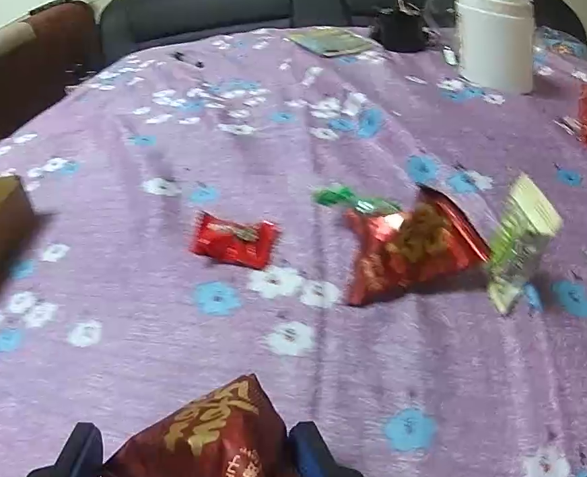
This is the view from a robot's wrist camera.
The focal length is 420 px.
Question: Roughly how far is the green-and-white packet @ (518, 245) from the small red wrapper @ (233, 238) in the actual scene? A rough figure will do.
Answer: around 139 mm

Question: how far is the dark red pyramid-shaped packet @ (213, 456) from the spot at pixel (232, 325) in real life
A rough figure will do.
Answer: around 102 mm

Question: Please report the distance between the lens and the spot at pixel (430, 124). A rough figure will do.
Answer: around 313 mm

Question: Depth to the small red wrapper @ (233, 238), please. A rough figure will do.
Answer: around 214 mm

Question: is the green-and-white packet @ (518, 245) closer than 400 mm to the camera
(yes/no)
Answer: yes

